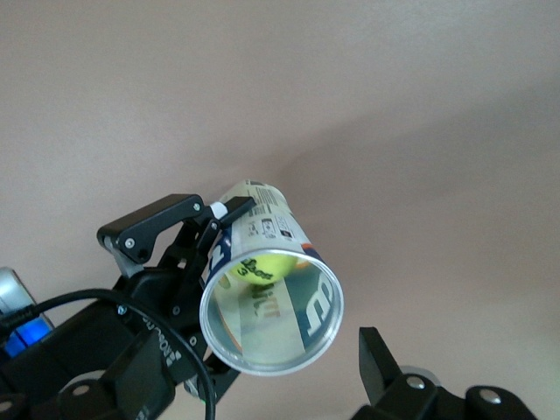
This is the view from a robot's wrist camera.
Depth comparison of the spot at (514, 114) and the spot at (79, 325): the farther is the spot at (514, 114).
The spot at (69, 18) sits 14.5 in from the camera.
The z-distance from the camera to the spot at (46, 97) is 15.7 in.
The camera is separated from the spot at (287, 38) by 14.0 in.
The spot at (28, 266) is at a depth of 19.2 in.
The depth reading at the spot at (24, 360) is 5.8 in.
